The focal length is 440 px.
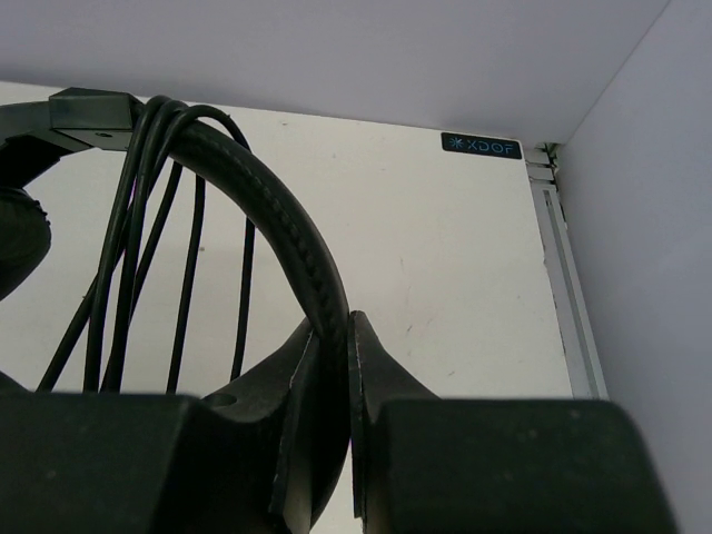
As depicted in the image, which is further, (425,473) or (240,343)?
(240,343)

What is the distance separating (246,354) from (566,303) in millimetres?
360

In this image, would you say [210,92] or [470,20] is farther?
[210,92]

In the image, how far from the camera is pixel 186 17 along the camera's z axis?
0.48 metres

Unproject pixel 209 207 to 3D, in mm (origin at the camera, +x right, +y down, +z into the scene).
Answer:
(-165, -74, 488)

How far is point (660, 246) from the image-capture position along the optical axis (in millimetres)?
428

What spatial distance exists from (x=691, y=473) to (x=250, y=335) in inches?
16.16

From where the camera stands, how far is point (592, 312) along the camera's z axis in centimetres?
50.6

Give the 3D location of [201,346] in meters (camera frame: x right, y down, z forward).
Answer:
(-0.147, 0.070, 0.415)

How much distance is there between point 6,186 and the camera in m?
0.14

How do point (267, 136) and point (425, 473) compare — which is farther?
point (267, 136)

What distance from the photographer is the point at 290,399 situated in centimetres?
8.0

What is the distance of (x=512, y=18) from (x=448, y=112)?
13.4 centimetres

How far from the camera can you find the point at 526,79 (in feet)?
1.72

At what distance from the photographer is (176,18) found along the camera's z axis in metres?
0.48

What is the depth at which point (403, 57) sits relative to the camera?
507 millimetres

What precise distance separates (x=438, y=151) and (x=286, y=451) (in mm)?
550
